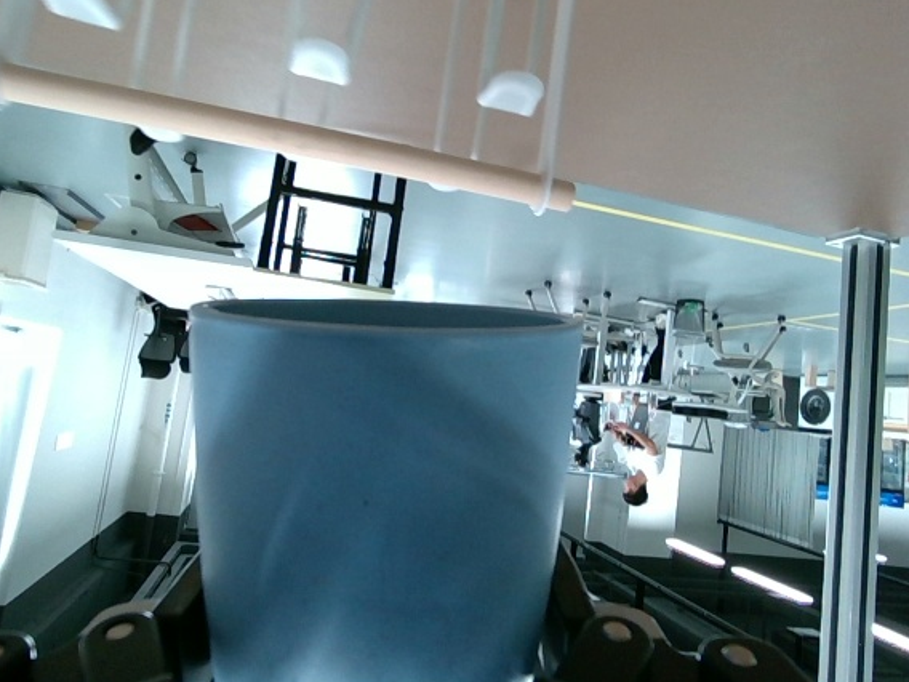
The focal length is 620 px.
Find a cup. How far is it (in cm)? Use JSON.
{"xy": [384, 441], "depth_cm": 9.0}
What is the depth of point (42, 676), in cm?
9.9
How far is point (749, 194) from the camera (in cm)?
67.5
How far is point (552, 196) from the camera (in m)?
0.272
